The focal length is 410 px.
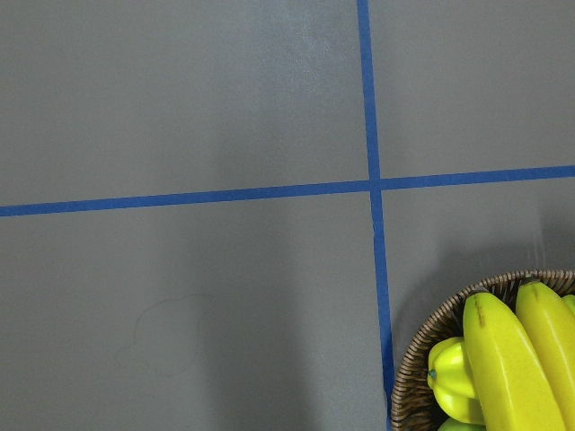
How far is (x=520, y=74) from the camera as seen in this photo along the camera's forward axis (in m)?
0.368

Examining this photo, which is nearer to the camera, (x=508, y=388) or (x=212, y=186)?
(x=508, y=388)

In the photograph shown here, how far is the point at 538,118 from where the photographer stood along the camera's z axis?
14.35 inches

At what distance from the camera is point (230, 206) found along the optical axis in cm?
38.4

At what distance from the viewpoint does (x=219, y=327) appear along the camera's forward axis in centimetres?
38.0

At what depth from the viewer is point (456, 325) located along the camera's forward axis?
334mm

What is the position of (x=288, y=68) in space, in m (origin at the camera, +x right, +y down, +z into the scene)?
(0.001, -0.135, 0.386)

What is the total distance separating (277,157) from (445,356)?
21.6 centimetres

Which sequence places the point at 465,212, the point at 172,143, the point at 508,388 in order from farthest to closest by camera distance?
the point at 172,143 → the point at 465,212 → the point at 508,388

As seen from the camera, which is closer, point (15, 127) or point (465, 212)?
point (465, 212)

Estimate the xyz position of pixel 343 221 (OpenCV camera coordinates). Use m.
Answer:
(0.050, 0.007, 0.375)

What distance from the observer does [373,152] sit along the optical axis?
0.375 m

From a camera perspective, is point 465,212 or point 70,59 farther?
point 70,59

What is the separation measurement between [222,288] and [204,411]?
0.113 m

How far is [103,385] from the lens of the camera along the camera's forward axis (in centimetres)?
38.6

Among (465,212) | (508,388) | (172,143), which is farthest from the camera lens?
(172,143)

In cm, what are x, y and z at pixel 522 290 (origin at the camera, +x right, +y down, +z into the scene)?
(17.2, 5.6, 30.3)

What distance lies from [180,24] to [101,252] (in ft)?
0.757

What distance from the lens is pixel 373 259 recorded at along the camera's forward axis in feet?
1.216

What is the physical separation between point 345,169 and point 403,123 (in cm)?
6.7

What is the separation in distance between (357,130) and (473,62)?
0.120 m

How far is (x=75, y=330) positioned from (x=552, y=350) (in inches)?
15.46

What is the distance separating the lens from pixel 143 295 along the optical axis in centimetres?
38.7
